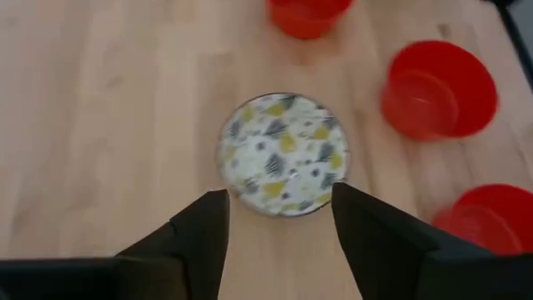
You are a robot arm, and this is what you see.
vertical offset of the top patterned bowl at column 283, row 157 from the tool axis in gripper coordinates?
down 6.7 centimeters
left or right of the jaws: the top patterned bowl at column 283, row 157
right
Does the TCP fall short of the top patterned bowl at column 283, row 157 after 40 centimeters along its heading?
no
